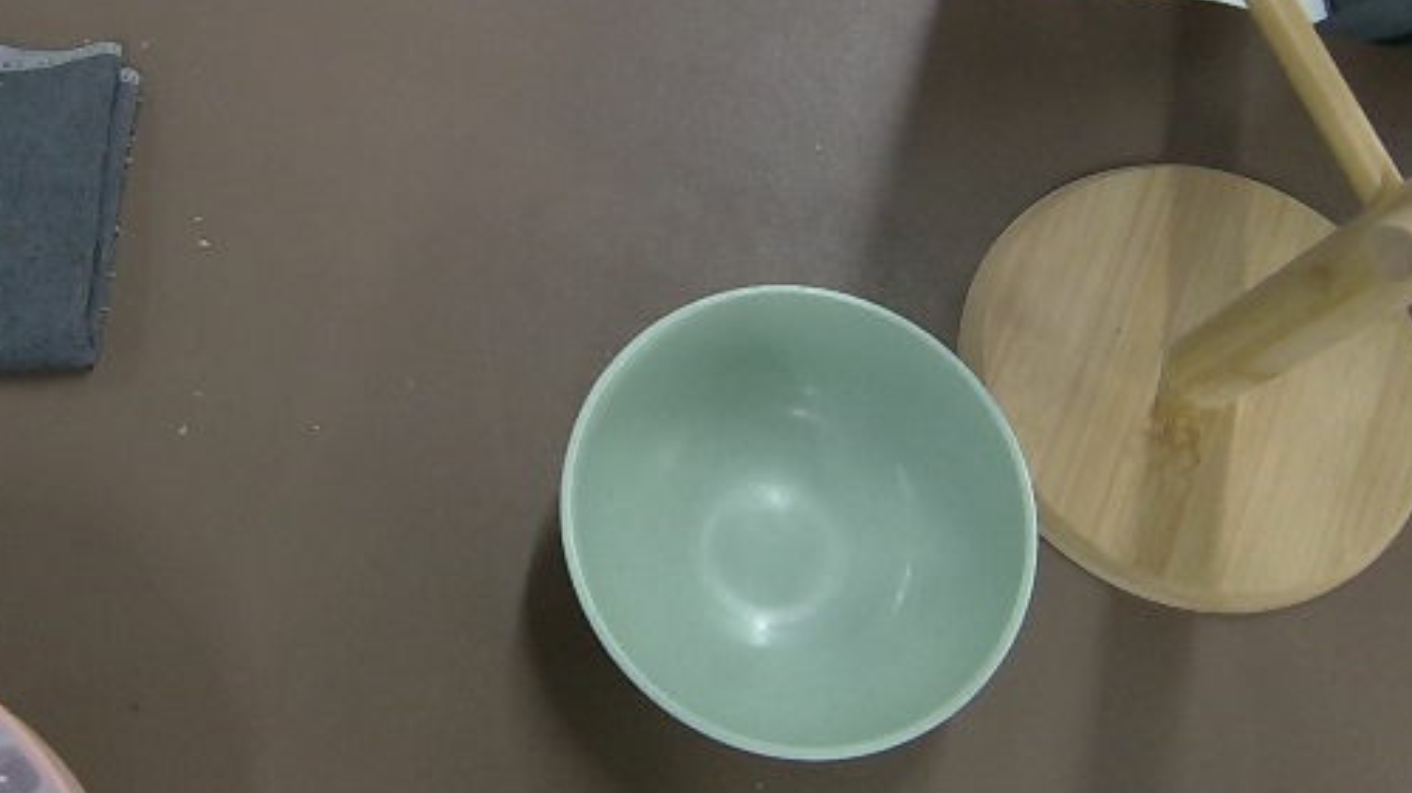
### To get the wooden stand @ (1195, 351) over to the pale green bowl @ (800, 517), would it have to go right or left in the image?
left

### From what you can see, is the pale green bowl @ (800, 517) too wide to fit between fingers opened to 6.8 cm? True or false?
true

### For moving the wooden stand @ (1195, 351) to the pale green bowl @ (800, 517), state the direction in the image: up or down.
down

